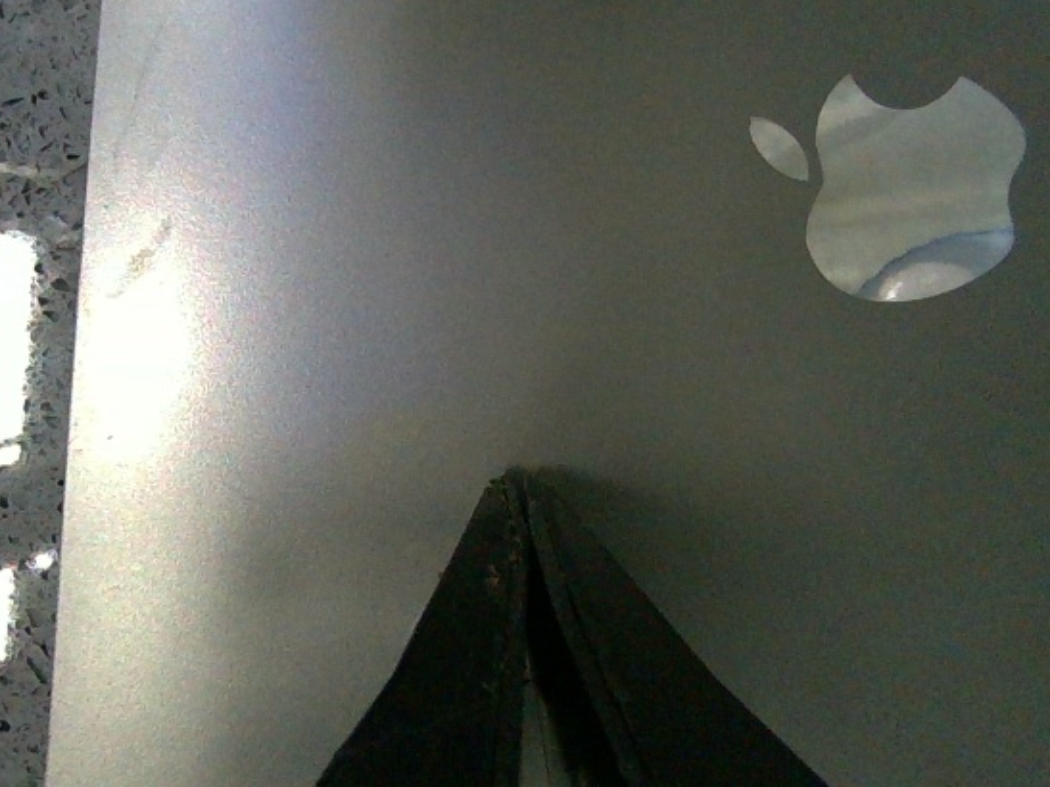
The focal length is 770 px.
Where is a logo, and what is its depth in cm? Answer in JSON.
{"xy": [906, 192], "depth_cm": 10.2}
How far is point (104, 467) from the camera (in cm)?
10.5
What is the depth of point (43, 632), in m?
0.109
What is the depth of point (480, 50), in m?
0.100
